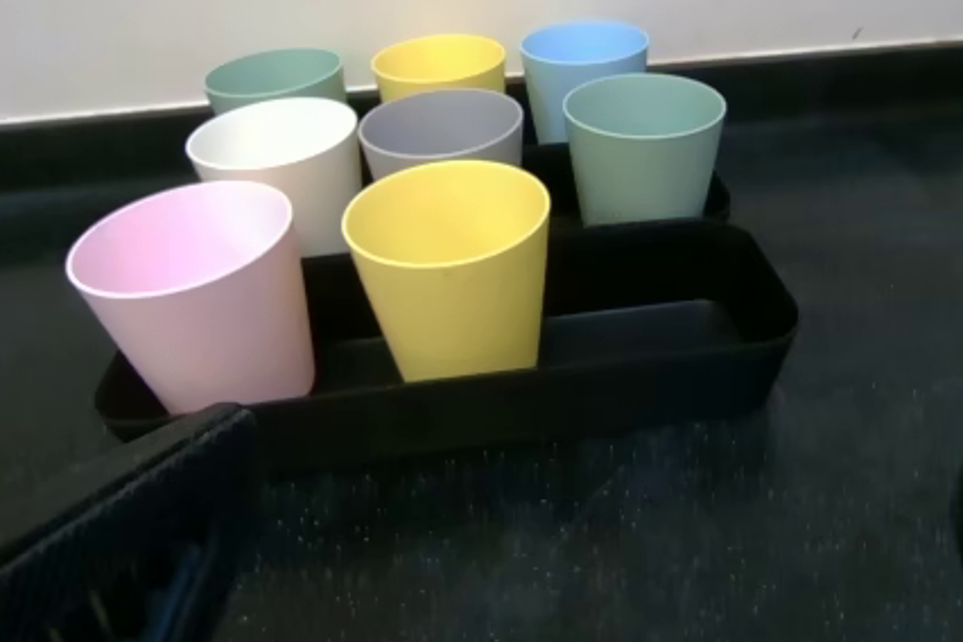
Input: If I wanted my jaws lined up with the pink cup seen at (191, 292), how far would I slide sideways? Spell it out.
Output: Thirteen centimetres to the left
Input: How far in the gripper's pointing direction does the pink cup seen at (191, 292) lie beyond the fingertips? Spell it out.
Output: Twelve centimetres
